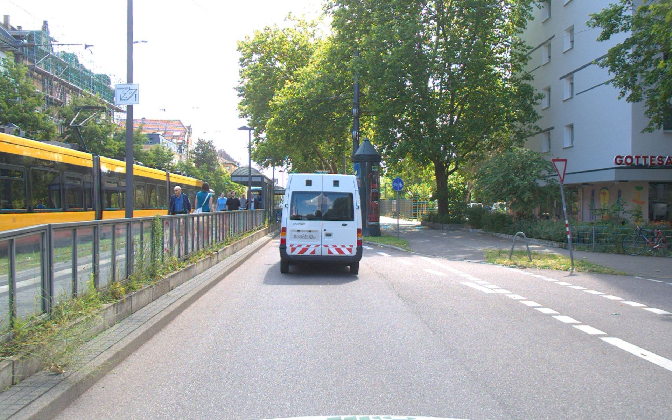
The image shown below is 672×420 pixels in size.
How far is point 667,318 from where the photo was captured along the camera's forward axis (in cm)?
848

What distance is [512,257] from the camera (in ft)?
58.7

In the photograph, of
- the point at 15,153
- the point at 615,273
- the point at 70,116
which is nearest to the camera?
the point at 615,273

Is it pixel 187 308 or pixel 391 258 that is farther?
pixel 391 258

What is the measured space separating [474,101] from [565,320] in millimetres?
27594

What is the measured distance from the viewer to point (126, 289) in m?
7.37

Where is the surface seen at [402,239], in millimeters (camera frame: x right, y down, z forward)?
(3050, 1585, 28349)

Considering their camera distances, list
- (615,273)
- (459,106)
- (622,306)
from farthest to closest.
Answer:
1. (459,106)
2. (615,273)
3. (622,306)

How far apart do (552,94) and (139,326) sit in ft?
113

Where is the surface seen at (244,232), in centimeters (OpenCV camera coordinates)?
(-360, 94, 2105)

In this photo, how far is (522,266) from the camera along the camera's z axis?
1670cm

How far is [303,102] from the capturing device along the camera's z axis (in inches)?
1514

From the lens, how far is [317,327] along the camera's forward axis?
7501mm

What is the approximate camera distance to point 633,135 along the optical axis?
1073 inches

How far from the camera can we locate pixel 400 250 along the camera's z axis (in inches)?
875

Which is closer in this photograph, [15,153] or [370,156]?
[15,153]

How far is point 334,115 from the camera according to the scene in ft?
144

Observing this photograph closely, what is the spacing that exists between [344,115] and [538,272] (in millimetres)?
32105

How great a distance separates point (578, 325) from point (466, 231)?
25962 mm

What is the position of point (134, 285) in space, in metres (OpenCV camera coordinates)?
(-2.76, 1.00, 7.56)

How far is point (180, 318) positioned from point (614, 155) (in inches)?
1051

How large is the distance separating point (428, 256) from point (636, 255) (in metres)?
6.78

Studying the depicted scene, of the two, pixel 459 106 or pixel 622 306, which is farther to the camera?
pixel 459 106
